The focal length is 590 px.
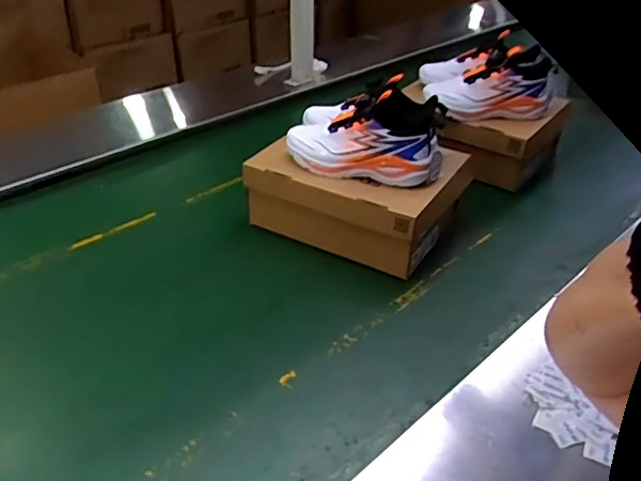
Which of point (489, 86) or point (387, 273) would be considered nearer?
point (387, 273)

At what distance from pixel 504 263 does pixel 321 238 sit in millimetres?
294

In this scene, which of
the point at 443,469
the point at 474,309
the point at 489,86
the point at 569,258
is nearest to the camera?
the point at 443,469

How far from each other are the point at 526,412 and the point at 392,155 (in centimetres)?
39.7

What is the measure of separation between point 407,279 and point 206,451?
0.400m

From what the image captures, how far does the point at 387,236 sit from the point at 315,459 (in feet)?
1.110

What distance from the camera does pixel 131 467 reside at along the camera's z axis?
629 mm

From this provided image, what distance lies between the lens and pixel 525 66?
1104mm

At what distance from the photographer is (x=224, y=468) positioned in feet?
2.054

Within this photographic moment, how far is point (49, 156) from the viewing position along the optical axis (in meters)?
1.726

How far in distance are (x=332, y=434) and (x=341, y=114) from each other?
494mm

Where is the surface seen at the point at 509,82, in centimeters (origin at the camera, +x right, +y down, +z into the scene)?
(34.3, -28.7, 107.9)

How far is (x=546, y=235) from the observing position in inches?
40.32

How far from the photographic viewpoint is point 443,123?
3.040 feet

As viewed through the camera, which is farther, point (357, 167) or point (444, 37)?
point (444, 37)

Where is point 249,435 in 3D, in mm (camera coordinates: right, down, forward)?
(-80, 219, 667)

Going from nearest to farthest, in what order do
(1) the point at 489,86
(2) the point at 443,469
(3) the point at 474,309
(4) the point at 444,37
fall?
(2) the point at 443,469 → (3) the point at 474,309 → (1) the point at 489,86 → (4) the point at 444,37

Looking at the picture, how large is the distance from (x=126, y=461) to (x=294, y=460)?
18.0cm

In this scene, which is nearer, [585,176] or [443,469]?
[443,469]

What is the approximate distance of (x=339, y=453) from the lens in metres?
0.644

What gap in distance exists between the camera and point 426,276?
0.904 meters

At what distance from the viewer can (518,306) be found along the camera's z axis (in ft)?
2.774

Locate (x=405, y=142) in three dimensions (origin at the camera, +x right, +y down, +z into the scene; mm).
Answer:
(123, -142, 862)
